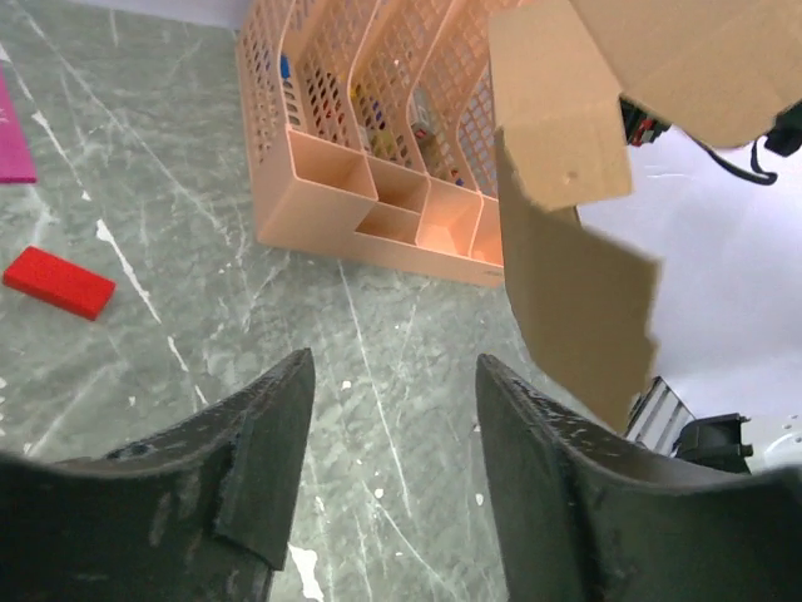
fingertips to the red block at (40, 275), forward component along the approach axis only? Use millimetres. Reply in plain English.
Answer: Approx. 137 mm.
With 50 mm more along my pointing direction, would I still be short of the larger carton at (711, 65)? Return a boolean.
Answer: True
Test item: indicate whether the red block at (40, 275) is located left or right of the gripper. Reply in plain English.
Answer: Easy: left.
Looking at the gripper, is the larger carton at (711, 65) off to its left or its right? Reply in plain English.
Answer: Confirmed: right.
